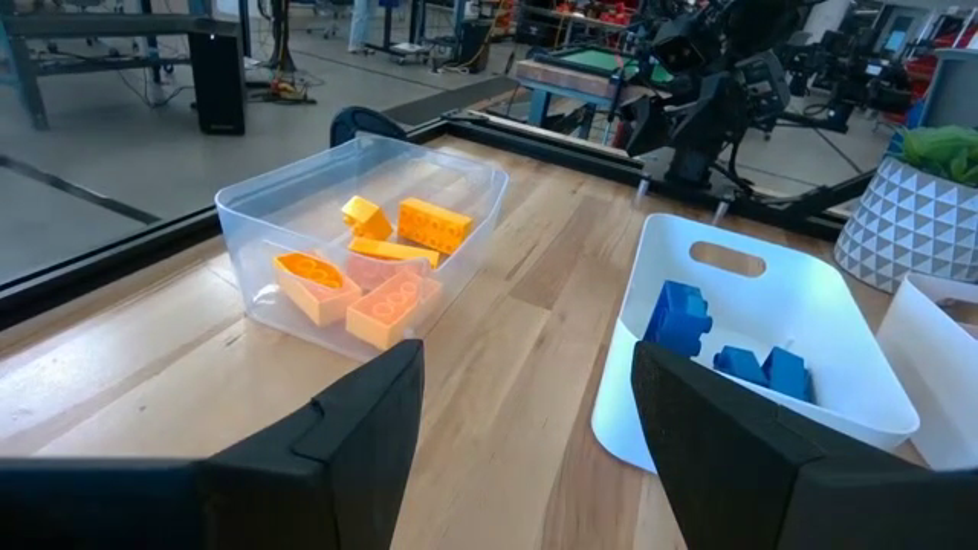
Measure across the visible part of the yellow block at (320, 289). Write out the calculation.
Physical span: about 4.7 cm
Edges: (282, 255), (345, 312)
Apparent span = sqrt((345 - 282)^2 + (312 - 255)^2) = 85 px
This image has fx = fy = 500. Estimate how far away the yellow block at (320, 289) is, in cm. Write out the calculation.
Depth = focal length * physical span / apparent span = 500 * 4.7 / 85 = 27.6 cm
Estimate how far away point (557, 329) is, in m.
0.373
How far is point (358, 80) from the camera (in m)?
4.246
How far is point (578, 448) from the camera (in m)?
0.278
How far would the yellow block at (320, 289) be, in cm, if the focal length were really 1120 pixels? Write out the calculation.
Depth = focal length * physical span / apparent span = 1120 * 4.7 / 85 = 61.9 cm
